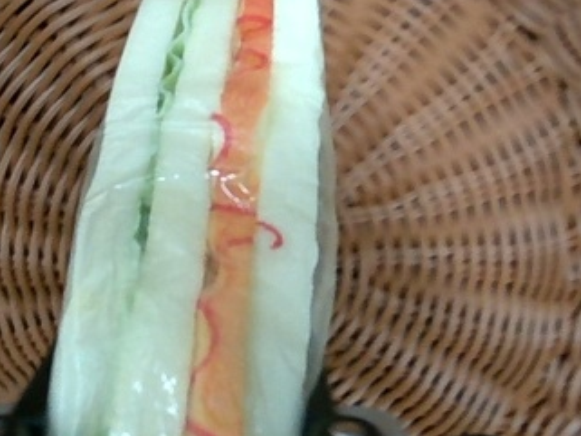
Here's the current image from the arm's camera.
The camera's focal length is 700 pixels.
Operator: I need to know: is the sandwich located at 201,281 nearer the camera than the basket located at 527,118 is?
Robot: yes
Operator: Using depth, how far is the basket located at 527,118 from the sandwich located at 201,281 in metres? A rough figure will do.
Robot: Around 0.12 meters, point to point.
Operator: Find the distance between pixel 149,94 and pixel 346,274. Report lengths in metres. A rough figure will do.
Robot: They're about 0.10 meters apart.
Operator: Where along the depth axis is pixel 520,210, counting from the camera in metres? A rough figure will do.
Robot: Pixel 520,210 sits about 0.22 meters away.
Operator: how much farther is pixel 556,73 compared to pixel 149,94
Report lengths in metres. A rough figure will do.
Robot: By about 0.06 meters.
